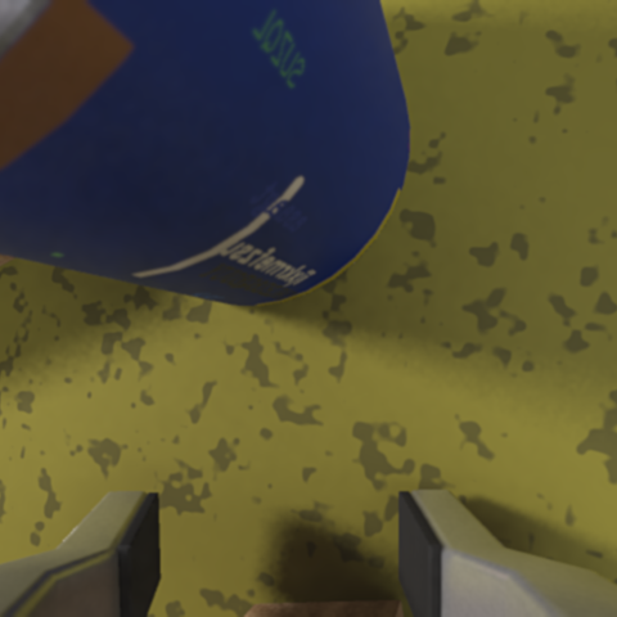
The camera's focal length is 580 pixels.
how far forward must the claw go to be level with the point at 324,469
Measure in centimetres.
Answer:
1.5cm
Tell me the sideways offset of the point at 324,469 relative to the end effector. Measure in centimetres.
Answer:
1.1cm to the right
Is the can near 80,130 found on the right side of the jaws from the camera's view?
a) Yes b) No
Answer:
b) No
